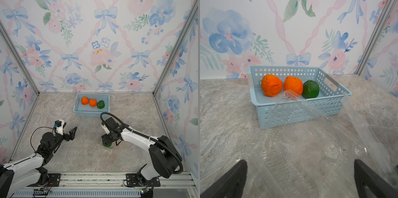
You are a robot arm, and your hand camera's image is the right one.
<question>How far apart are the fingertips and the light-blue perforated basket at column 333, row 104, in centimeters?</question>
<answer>27.5</answer>
